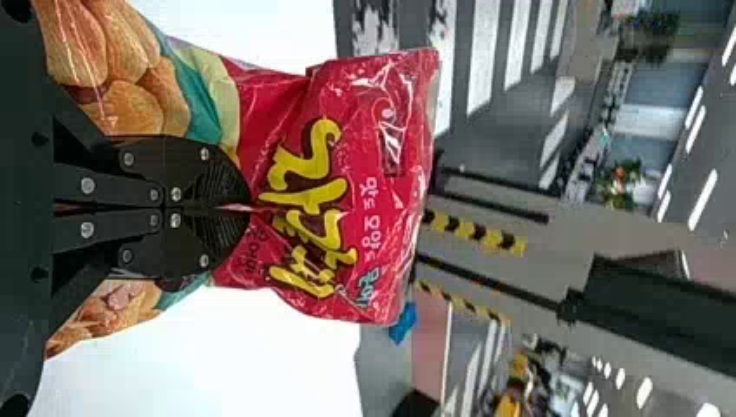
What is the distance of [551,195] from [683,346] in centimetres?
140.0

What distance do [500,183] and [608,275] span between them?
4.389ft

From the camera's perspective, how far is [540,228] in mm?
2545

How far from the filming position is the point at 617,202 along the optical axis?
31.199ft

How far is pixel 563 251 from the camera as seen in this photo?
7.691 ft

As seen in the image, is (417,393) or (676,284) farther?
(417,393)

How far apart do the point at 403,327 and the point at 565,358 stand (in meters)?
11.270

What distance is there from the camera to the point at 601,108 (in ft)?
43.061

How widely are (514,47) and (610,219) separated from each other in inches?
79.24

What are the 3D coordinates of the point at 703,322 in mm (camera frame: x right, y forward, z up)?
(1182, 1314, -407)

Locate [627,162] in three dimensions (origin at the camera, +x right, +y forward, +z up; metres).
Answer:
(6.654, 9.582, 1.138)

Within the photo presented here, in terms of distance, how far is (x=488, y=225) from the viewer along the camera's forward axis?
261.3 centimetres

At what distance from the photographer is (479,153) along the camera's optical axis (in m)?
3.685

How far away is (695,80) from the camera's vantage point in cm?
1151.8

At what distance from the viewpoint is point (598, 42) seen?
21.666 ft

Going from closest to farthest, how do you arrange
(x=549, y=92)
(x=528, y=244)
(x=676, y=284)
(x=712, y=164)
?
(x=676, y=284) < (x=528, y=244) < (x=549, y=92) < (x=712, y=164)

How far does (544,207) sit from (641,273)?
1.564 metres

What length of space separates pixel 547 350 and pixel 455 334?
284.71 inches

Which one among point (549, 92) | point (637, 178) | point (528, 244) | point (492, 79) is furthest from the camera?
point (637, 178)

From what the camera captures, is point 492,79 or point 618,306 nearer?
point 618,306

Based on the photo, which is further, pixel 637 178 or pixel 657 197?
pixel 657 197

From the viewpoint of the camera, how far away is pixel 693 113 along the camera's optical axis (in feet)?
36.210

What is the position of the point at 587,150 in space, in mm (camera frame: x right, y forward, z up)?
(5982, 10205, 1541)
